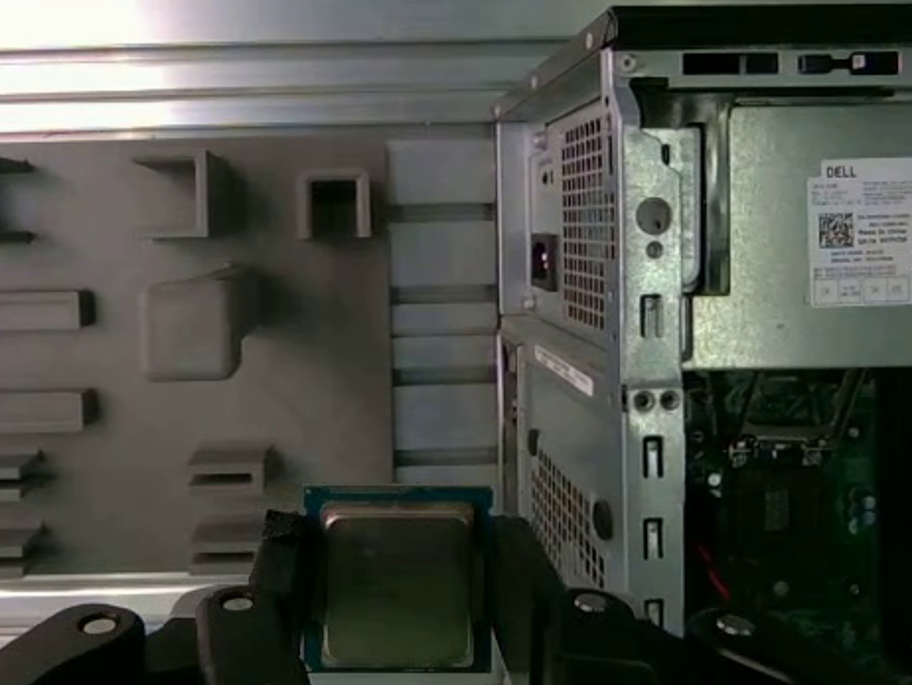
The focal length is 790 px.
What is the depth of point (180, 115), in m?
0.381
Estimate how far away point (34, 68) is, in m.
0.381
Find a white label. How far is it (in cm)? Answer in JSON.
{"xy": [895, 224], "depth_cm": 22.4}
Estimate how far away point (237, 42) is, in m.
0.381
